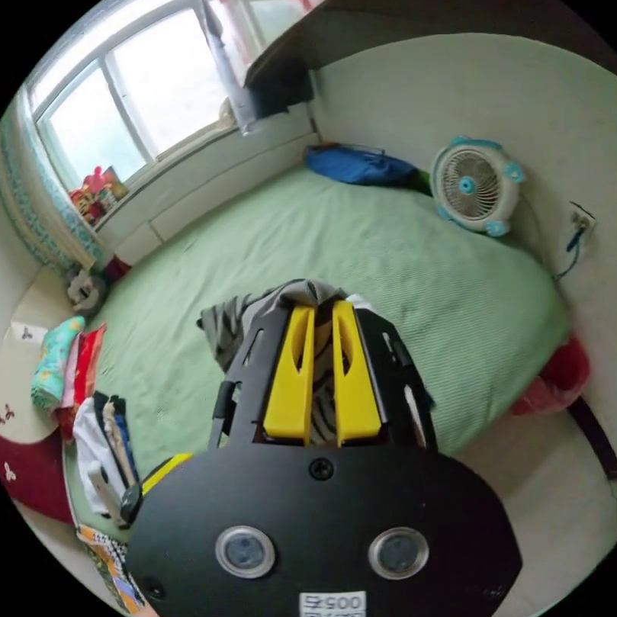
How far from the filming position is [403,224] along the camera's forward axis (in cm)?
58.0

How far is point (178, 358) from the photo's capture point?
0.581 m

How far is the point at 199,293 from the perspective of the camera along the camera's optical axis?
741 millimetres

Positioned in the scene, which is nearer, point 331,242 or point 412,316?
point 412,316

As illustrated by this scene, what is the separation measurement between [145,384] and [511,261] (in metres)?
1.140

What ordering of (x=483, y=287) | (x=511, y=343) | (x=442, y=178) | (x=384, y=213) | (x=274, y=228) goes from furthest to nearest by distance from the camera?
(x=274, y=228) > (x=384, y=213) > (x=442, y=178) > (x=483, y=287) > (x=511, y=343)

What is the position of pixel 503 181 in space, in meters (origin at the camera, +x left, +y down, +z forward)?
(-0.469, -0.316, 0.325)

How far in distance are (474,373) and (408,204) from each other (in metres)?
0.589

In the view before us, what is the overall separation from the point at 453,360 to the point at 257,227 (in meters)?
0.863

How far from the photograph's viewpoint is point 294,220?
803 millimetres

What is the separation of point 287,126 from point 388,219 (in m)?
1.118

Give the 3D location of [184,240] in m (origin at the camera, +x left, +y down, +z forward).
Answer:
(0.748, -0.399, 1.137)

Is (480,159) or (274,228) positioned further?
(274,228)

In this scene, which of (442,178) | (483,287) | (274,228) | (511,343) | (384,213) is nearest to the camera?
(511,343)

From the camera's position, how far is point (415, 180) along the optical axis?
0.713 m

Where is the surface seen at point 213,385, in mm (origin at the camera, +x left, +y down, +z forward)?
(238, 187, 482)

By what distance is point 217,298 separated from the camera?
26.38 inches

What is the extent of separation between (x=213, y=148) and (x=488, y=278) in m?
1.537

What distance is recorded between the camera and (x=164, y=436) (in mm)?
449

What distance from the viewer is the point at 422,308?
415 millimetres

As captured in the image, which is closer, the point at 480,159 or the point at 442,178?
the point at 480,159

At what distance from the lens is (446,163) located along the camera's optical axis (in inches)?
17.92

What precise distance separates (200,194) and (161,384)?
3.949 ft
